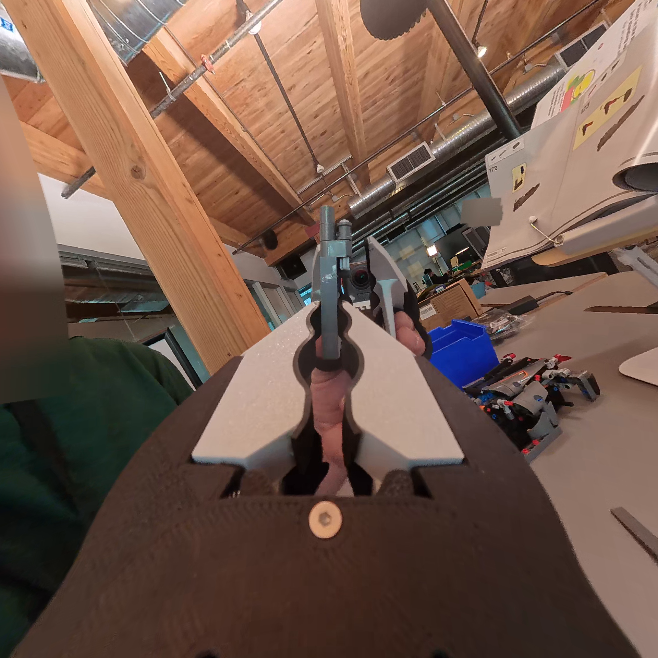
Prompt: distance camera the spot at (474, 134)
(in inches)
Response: Estimated at 171.3 inches.

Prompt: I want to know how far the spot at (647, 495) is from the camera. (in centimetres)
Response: I'd estimate 19.9 centimetres.

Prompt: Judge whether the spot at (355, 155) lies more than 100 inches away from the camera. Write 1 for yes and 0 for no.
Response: 1

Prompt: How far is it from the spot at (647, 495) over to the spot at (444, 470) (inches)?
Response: About 10.3 inches.

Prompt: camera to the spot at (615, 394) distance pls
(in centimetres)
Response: About 30.4 centimetres from the camera.

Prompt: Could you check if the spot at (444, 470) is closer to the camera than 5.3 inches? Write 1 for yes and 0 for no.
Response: 1

